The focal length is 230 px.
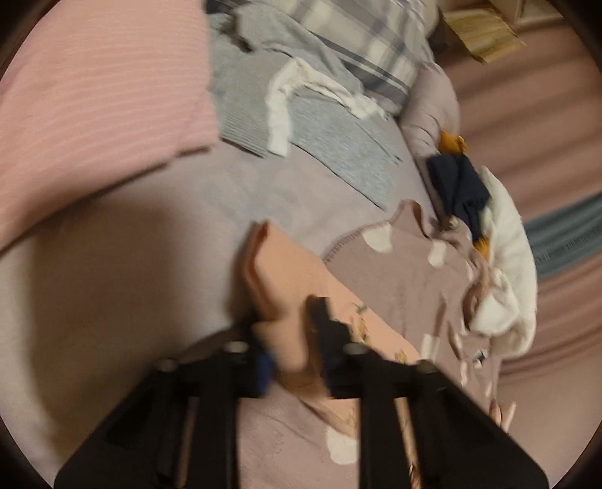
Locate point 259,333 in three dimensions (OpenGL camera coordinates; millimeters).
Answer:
(-19, -41, -101)

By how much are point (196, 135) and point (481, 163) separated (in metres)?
1.38

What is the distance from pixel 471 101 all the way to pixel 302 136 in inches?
51.36

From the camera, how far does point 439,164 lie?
466mm

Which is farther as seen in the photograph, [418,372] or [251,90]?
[251,90]

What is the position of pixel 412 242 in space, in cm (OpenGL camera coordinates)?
(16.3, 0.5, -31.0)

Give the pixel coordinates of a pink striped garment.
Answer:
[93, 94]

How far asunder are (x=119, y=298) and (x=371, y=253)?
21.7cm

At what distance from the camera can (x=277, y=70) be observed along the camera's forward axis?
0.511 feet

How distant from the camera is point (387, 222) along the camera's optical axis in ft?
0.93

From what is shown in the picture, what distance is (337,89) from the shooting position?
0.744 ft

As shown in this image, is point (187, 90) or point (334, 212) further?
point (334, 212)

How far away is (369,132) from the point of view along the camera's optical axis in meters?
0.28

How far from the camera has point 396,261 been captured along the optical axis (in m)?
0.26

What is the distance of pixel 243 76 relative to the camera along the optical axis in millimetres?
133

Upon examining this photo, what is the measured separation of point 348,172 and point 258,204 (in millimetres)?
125

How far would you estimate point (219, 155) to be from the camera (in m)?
0.13

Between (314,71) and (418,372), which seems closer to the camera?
(418,372)
